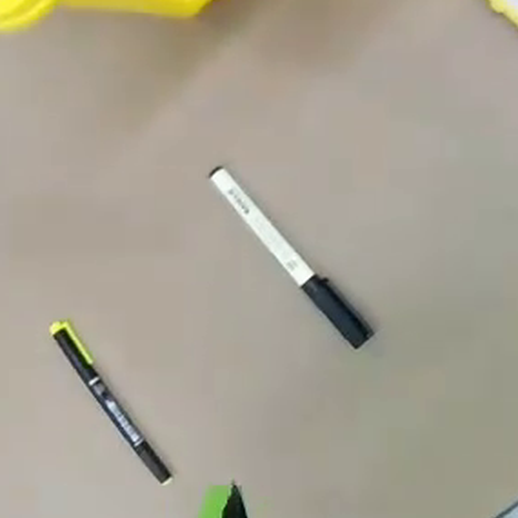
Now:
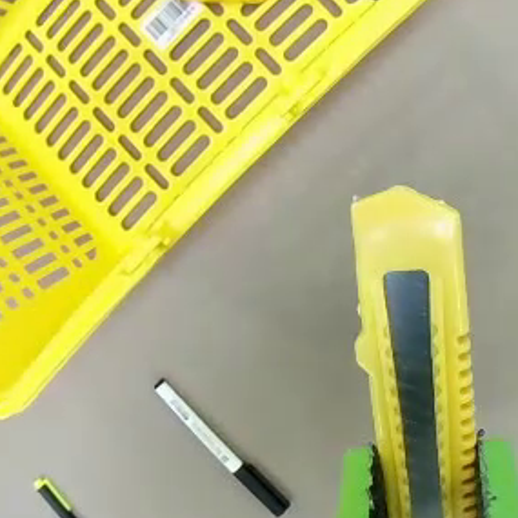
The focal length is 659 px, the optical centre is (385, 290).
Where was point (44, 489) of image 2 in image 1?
[61, 335]
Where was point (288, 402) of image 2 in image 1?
[373, 185]
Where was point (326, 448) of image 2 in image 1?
[419, 247]
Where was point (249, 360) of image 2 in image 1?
[328, 133]
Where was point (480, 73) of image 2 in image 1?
out of view
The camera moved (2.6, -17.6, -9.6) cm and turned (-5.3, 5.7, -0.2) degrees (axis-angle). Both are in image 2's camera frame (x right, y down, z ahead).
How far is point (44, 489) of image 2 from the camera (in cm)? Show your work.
In image 1: (61, 335)
Lens distortion: too large to triangulate
Depth ≈ 48.6 cm
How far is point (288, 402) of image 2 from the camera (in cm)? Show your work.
In image 1: (373, 185)
Lens distortion: small
Corrected for the turn = (373, 185) rotated by (5.3, -5.7, 0.2) degrees = (307, 120)
Shift in y = 120 - 402 = -282 px
Pixels from centre = 120 - 290 = -170 px
Depth = (focal length × move down - pixels from centre × move ahead) / shift = (659 × (-17.6) - (-170) × (-9.6)) / (-282) = (-11598.4 - 1632) / (-282) = -13230.4 / (-282) = 46.9 cm
